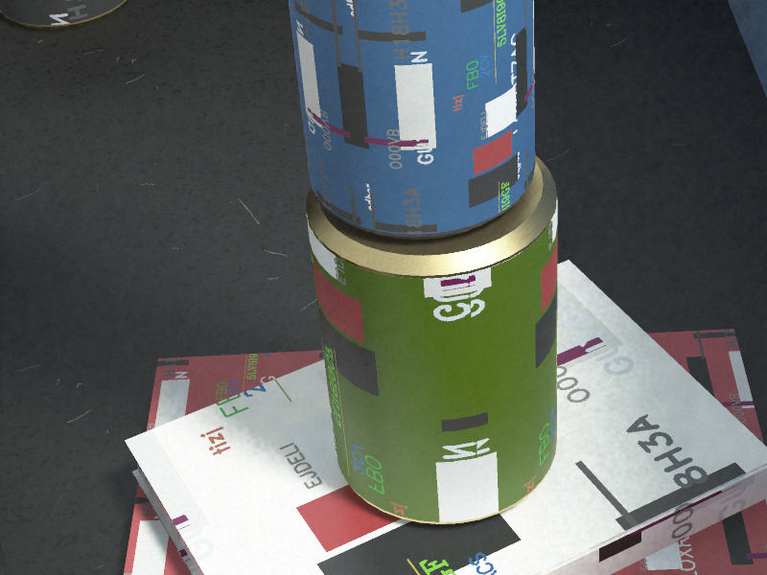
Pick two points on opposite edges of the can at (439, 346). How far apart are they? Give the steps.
True size ≈ 7.2 cm
Endpoints: (324, 360), (556, 332)
Size in the image = sqrt((556 - 324)^2 + (360 - 332)^2) = 234 px
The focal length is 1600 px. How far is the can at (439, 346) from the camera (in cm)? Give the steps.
Depth = focal length * true size / size in the image = 1600 * 7.2 / 234 = 49.2 cm
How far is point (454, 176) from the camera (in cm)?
43.1
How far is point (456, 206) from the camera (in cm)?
43.8
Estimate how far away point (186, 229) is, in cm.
68.7
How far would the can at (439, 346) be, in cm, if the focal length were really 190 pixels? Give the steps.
Depth = focal length * true size / size in the image = 190 * 7.2 / 234 = 5.8 cm
